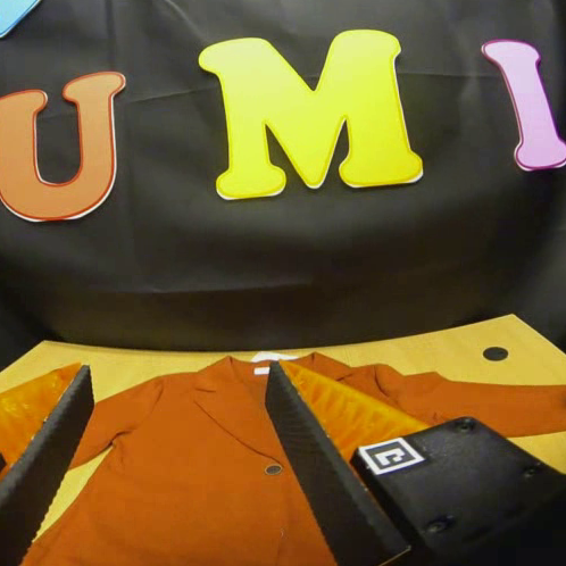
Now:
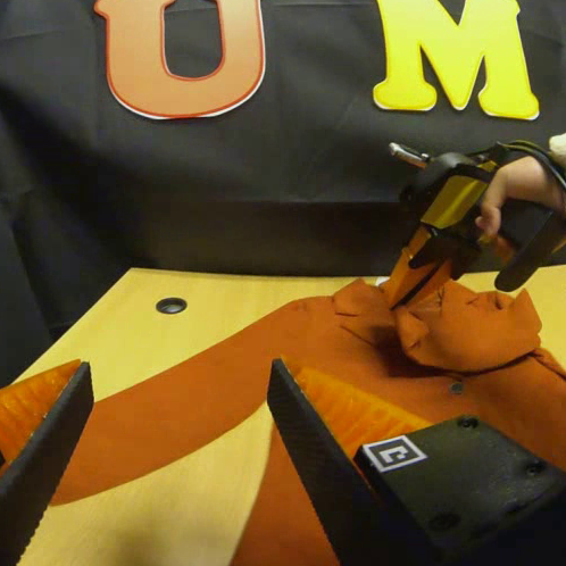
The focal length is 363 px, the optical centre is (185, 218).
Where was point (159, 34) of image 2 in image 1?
[33, 141]
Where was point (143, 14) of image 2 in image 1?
[20, 121]
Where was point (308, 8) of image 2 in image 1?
[156, 101]
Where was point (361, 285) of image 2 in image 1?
[227, 361]
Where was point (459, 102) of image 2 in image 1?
[314, 180]
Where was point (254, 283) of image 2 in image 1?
[139, 357]
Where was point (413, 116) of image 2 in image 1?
[261, 202]
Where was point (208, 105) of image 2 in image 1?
[72, 208]
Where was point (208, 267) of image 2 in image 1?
[102, 342]
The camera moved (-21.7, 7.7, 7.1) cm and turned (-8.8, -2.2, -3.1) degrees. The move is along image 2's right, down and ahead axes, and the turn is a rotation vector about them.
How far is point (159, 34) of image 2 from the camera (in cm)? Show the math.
In image 1: (33, 141)
Lens distortion: too large to triangulate
Depth by eye ≈ 56.1 cm
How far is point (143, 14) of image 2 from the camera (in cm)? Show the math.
In image 1: (20, 121)
Lens distortion: too large to triangulate
Depth by eye ≈ 55.8 cm
